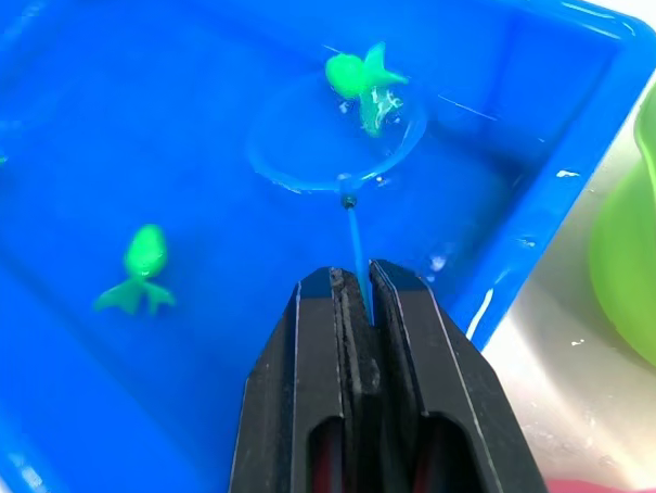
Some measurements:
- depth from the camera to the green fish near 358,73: 18 centimeters
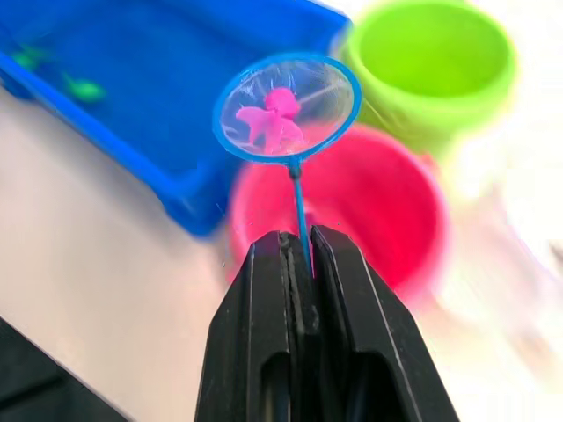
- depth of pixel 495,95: 21 centimeters
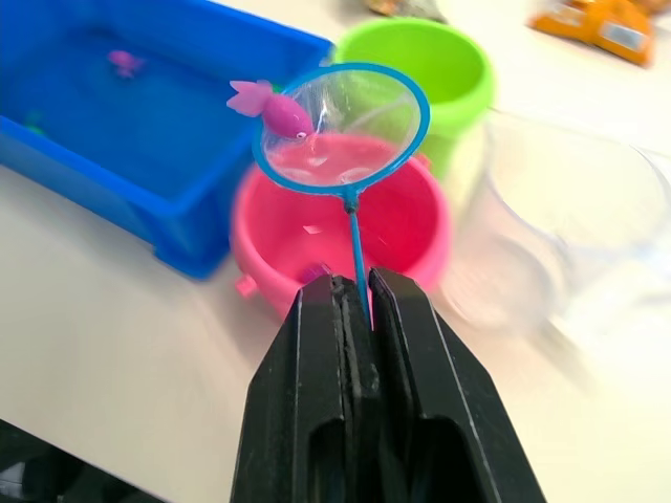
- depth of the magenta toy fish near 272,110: 18 centimeters
